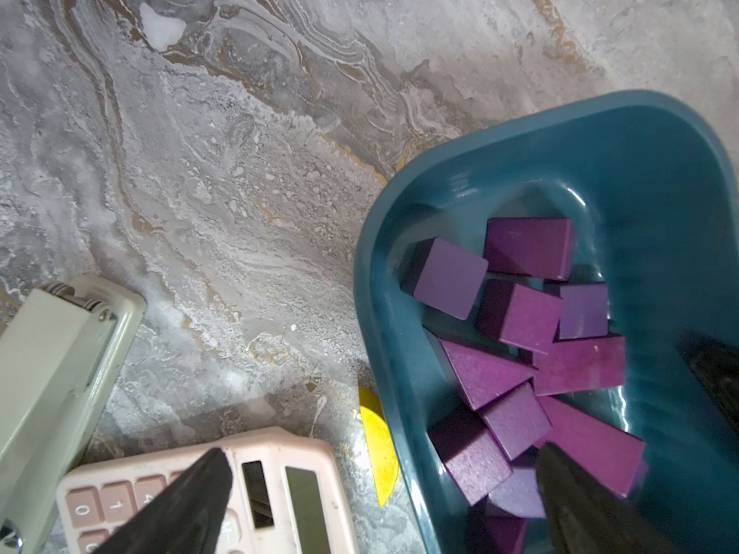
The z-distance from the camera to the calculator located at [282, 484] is 14.7 cm.
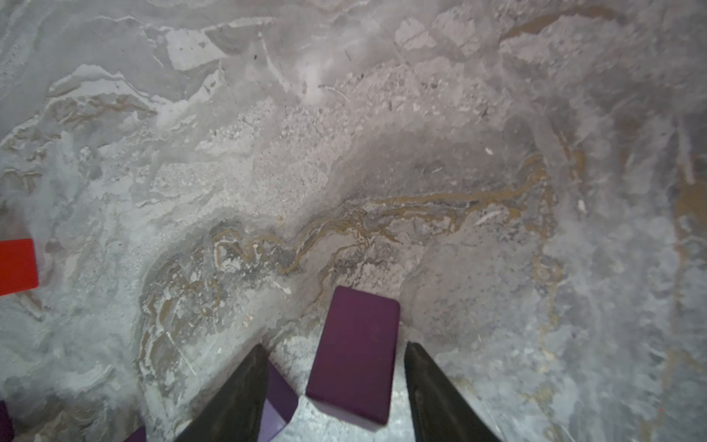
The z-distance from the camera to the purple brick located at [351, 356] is 9.3 cm.
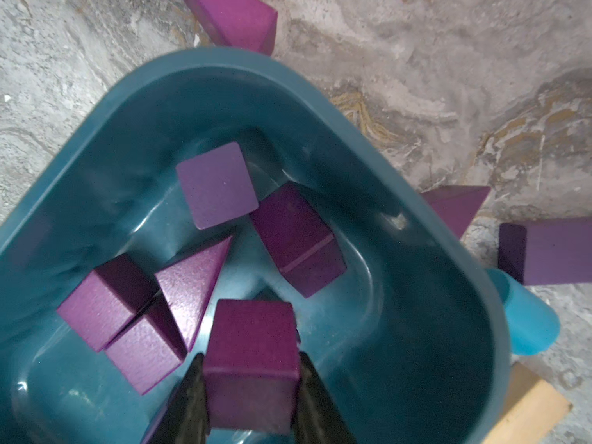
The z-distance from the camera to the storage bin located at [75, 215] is 9.2 cm.
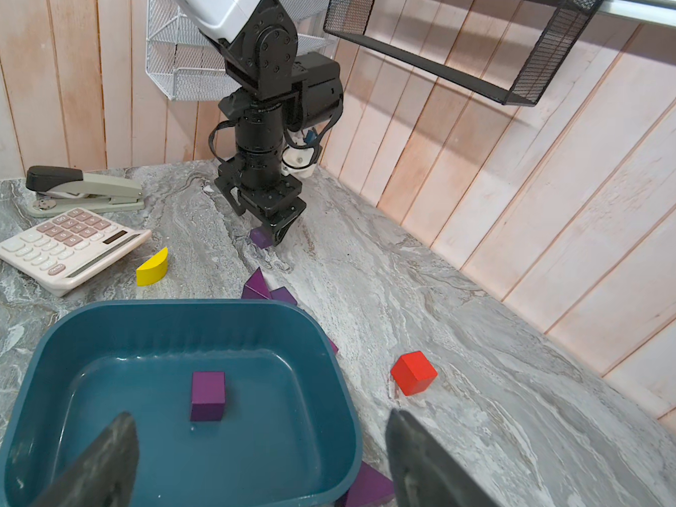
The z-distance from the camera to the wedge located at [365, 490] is 28.6 cm.
